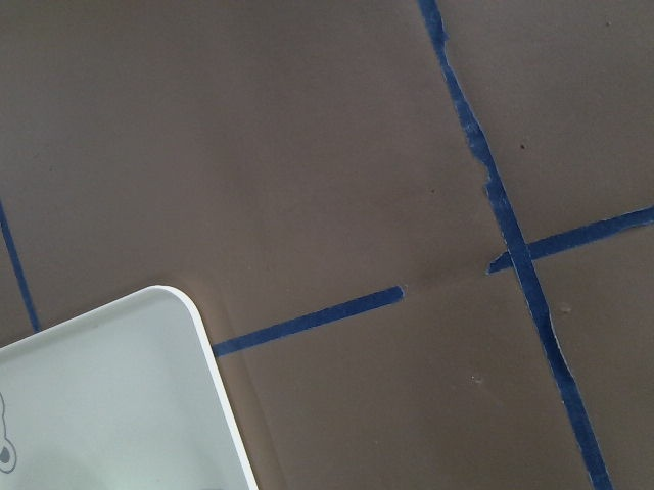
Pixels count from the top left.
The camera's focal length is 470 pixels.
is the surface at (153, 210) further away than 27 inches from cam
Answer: no
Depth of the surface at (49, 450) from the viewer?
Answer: approximately 16.6 inches
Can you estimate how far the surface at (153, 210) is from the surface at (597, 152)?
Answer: approximately 11.8 inches
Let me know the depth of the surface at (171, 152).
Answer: approximately 13.9 inches
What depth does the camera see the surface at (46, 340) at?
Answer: approximately 16.2 inches
